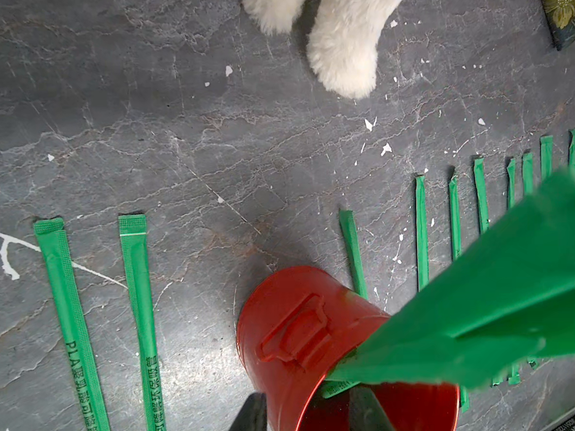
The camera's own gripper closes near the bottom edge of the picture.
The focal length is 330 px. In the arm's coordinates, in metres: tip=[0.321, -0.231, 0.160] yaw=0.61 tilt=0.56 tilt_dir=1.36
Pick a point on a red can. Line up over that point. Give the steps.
Red can: at (289, 354)
Where the gripper would land: (222, 288)
Error right in the picture ≈ 0.014 m
Error up in the picture ≈ -0.010 m
Picture right, in the arm's axes = (cos(yaw), sin(yaw)) = (cos(0.61), sin(0.61)) = (0.820, 0.573)
Picture up, in the arm's axes = (-sin(yaw), cos(yaw)) = (-0.573, 0.820)
Move = error right × picture right + error up × picture up = 0.014 × (0.820, 0.573) + (-0.010) × (-0.573, 0.820) = (0.017, 0.000) m
Goal = tip + move = (0.321, -0.231) + (0.017, 0.000) = (0.338, -0.231) m
Distance to move = √(0.017² + 0.000²) = 0.017 m
Lined up already (within 0.02 m)? 0.017 < 0.02, so yes
